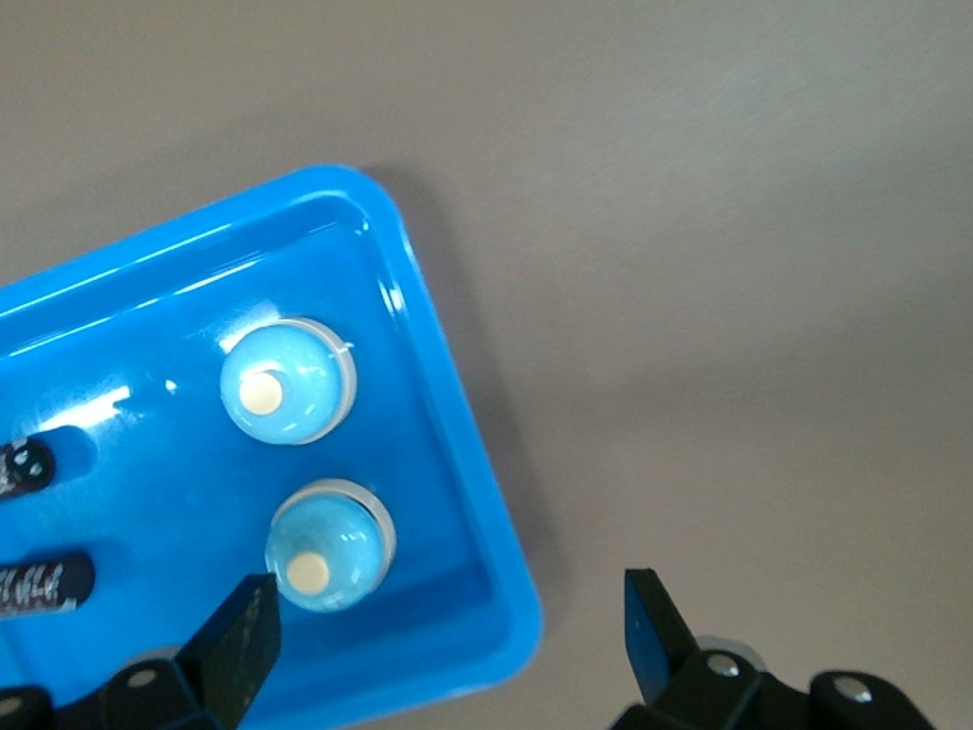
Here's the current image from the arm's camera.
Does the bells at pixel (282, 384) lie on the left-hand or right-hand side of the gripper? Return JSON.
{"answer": "left"}

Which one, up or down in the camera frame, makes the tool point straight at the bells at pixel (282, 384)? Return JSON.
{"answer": "up"}

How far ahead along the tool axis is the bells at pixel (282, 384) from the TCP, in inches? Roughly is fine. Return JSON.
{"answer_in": 4}

